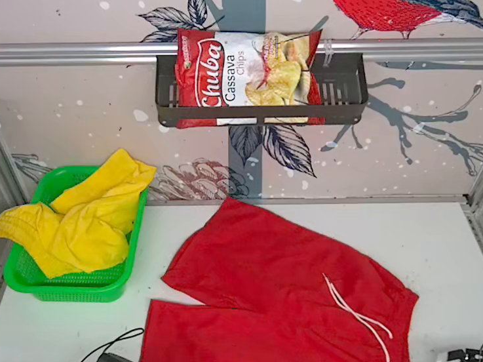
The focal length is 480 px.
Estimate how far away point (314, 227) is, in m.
1.19
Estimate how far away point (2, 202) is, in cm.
119.4
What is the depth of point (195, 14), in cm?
92.7
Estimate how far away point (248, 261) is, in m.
1.10
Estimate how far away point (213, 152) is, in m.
1.17
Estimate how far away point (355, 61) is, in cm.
94.1
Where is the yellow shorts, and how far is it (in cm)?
(86, 225), 106.1 cm
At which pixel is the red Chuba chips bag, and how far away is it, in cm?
(213, 68), 89.0 cm
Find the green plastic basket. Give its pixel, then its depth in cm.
(22, 274), 102.0 cm
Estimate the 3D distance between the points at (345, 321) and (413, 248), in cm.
28.0
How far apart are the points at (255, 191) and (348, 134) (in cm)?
27.6
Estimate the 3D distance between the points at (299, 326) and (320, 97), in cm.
46.2
